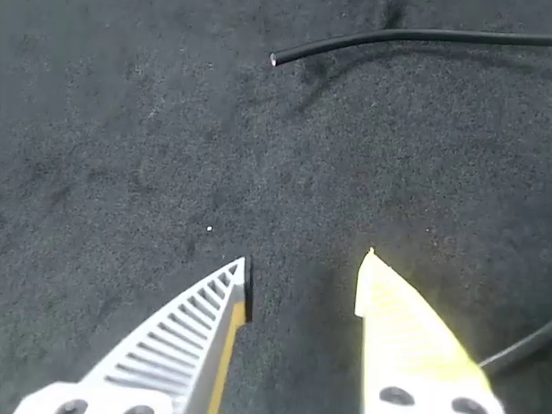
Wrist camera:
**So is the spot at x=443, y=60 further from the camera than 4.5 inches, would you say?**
yep

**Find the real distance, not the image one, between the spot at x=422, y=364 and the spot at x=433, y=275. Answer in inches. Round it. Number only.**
3

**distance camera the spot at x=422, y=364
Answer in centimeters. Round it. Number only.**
9

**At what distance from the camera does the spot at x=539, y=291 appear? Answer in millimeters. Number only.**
146

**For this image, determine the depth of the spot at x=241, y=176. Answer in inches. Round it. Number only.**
7

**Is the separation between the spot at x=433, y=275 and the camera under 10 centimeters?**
nope

